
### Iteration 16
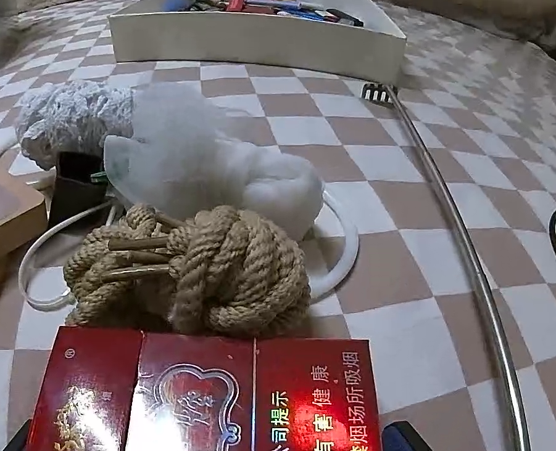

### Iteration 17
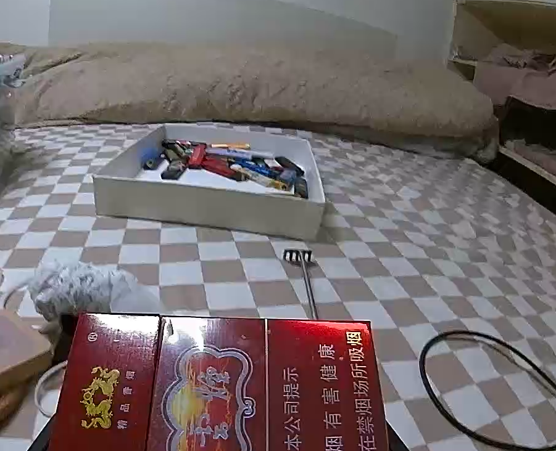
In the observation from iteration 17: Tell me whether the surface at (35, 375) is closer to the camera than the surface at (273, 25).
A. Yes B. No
A
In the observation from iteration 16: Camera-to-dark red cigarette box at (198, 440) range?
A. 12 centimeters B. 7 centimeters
B
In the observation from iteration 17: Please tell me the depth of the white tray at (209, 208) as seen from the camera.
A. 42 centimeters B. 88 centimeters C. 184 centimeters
A
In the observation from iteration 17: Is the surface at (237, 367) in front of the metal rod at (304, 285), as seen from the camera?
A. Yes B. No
A
